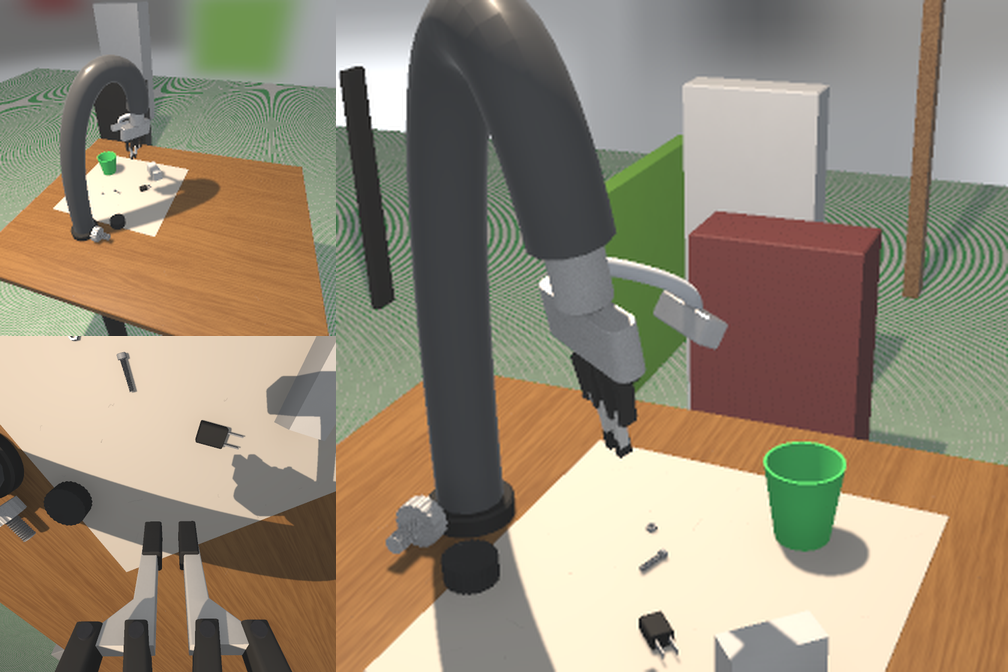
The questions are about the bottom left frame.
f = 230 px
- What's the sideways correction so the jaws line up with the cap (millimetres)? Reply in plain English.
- Probably 124 millimeters left.
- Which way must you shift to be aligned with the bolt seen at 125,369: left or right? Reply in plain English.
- Hmm, left.
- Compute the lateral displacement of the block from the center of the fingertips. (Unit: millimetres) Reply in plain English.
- From here, 122 millimeters right.
